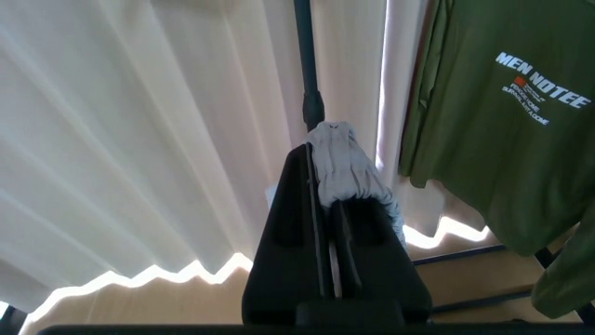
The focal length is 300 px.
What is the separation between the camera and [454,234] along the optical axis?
1163 mm

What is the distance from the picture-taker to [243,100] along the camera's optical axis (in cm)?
67.4

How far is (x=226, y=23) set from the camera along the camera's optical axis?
1.810 ft

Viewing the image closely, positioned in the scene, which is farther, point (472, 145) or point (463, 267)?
point (463, 267)

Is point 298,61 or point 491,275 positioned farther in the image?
point 491,275

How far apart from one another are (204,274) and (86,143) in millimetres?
730

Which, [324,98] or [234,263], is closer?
[324,98]

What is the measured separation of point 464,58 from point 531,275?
36.09 inches

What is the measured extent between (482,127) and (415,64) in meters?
0.19

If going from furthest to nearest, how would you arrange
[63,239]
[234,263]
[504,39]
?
[234,263]
[63,239]
[504,39]

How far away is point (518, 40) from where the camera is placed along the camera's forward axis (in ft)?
1.54

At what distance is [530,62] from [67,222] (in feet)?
4.00

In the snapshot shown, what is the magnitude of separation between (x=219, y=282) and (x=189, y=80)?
34.72 inches

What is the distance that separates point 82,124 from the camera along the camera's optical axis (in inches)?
25.03

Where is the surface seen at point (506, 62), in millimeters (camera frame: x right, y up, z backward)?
(365, 178, -505)

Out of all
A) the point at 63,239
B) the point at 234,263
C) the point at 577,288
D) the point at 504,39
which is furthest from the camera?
the point at 234,263

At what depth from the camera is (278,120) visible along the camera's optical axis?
0.69 m

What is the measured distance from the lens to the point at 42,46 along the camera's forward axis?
52.0 centimetres

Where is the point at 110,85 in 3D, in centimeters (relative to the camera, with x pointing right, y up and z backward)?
(-37.1, 16.5, -60.4)

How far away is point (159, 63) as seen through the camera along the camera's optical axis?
56.7 cm

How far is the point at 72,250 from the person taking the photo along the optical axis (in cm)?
104.3

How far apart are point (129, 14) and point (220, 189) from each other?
1.573 ft

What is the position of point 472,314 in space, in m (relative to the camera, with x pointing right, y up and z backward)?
(0.598, -0.494, -0.980)
